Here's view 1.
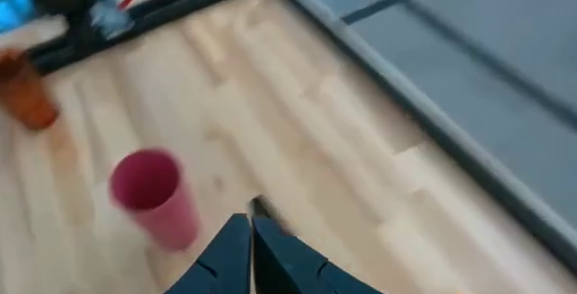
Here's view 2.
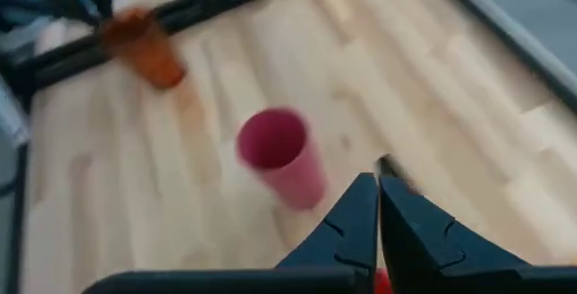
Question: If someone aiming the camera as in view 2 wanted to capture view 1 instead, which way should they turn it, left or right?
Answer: right

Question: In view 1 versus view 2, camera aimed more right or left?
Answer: right

